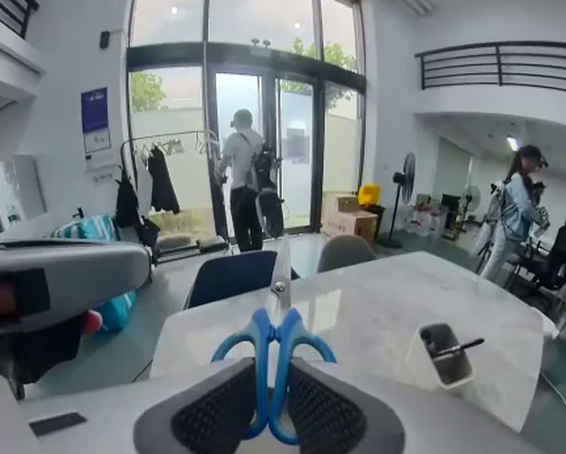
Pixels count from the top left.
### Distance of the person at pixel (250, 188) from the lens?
1696 millimetres

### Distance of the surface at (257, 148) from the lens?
1666 millimetres

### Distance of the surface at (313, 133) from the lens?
2882 millimetres

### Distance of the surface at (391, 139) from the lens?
3085 millimetres

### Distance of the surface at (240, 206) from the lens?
1739 millimetres

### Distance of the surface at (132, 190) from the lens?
1780 millimetres

